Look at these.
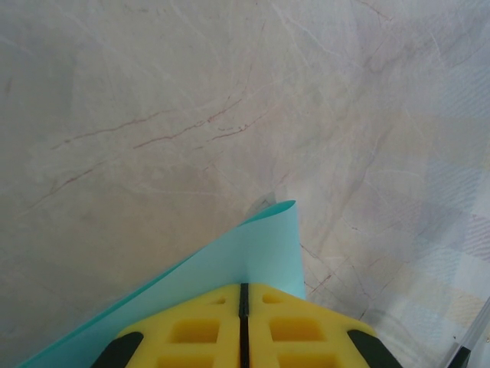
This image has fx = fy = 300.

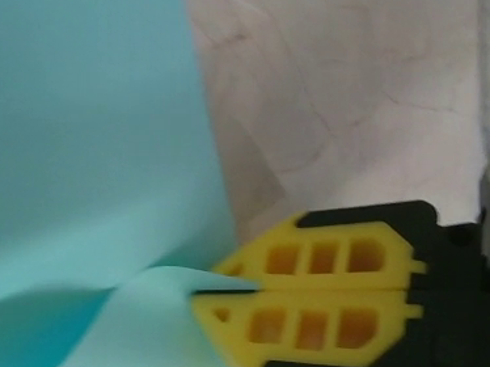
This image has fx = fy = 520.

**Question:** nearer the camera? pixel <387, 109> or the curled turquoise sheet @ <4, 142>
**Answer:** the curled turquoise sheet @ <4, 142>

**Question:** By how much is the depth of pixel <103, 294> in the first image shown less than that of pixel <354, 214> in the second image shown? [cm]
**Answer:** 7.5 cm

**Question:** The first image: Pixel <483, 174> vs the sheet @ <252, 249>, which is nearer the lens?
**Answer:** the sheet @ <252, 249>

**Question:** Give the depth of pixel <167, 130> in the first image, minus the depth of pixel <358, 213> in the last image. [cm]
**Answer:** -7.5 cm

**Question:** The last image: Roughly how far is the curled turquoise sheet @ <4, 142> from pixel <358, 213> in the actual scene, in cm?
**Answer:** 8.8 cm

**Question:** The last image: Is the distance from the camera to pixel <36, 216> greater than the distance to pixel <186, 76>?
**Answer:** no

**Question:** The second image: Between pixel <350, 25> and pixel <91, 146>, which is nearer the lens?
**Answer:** pixel <91, 146>

